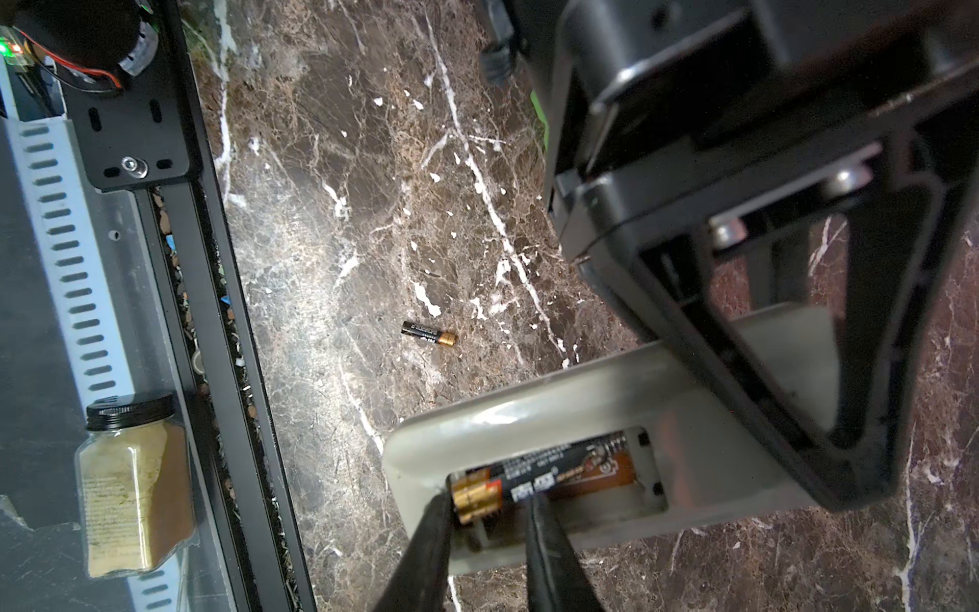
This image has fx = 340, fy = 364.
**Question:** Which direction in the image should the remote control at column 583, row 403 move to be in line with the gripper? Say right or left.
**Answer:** left

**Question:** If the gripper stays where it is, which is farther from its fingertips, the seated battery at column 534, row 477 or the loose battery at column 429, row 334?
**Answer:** the loose battery

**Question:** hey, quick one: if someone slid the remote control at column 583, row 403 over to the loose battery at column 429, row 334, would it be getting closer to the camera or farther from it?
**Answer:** farther

